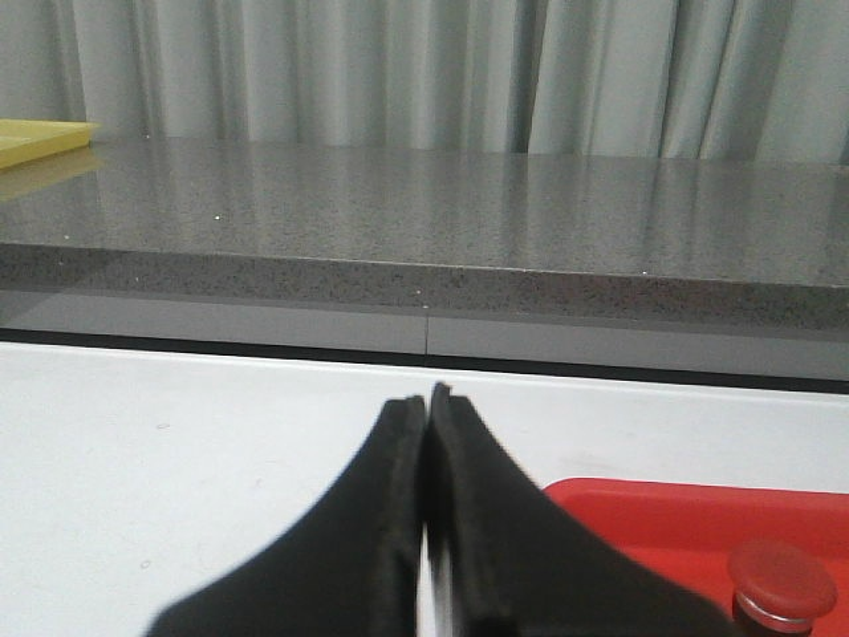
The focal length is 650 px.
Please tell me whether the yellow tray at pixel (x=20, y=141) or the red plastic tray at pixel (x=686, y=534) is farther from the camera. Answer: the yellow tray
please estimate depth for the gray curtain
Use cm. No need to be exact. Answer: 109 centimeters
